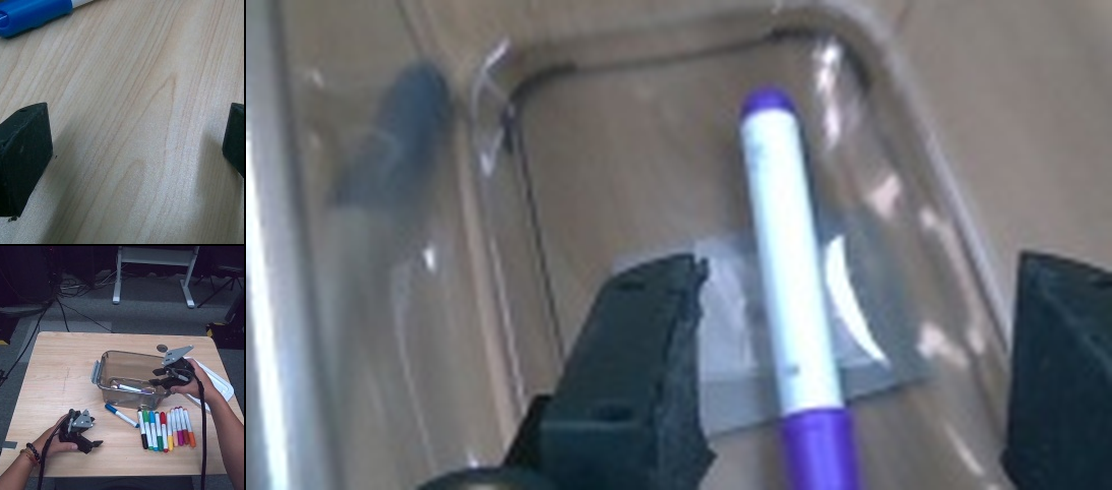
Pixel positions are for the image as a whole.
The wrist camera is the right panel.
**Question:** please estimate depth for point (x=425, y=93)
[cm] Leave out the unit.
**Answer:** 26.8

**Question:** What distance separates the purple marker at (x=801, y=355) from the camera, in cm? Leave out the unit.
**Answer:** 22.5

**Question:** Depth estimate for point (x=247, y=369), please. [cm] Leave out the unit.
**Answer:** 23.7

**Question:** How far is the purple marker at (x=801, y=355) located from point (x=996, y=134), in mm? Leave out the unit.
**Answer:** 98

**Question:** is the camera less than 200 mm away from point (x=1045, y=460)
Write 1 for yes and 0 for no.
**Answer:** 1

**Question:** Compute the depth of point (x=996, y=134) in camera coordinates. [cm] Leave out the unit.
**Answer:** 27.5

